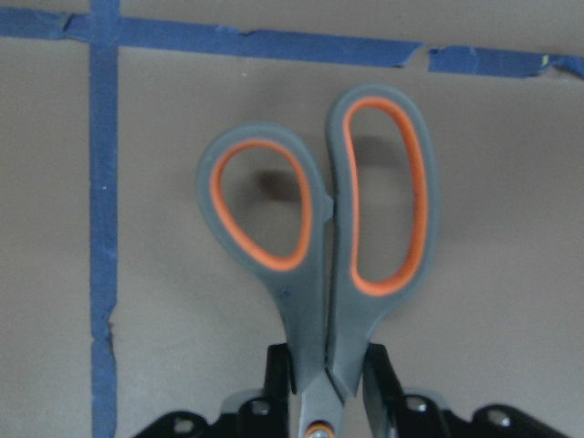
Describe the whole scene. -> A pair of scissors with grey handles and orange inner rims is held between two black gripper fingers, with the handles pointing away from the gripper. Behind it is a plain greyish surface with strips of blue tape running along the left side and across the top. The image is a little blurry.
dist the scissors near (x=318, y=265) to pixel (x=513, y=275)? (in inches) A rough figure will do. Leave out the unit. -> 4
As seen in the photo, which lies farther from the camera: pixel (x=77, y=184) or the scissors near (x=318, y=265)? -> pixel (x=77, y=184)
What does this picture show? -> A black gripper holds grey and orange scissors over a plain surface marked with blue tape.
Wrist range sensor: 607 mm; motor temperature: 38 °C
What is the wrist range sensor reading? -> 607 mm
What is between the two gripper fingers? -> A pair of scissors.
